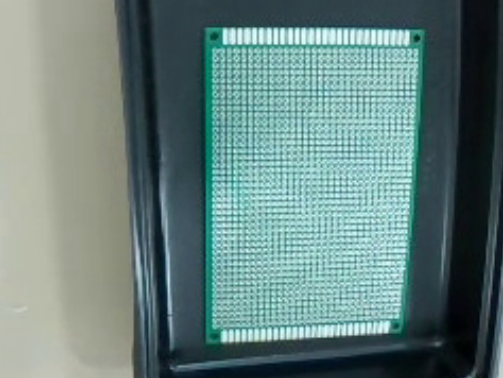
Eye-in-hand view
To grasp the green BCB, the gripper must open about 80 mm.
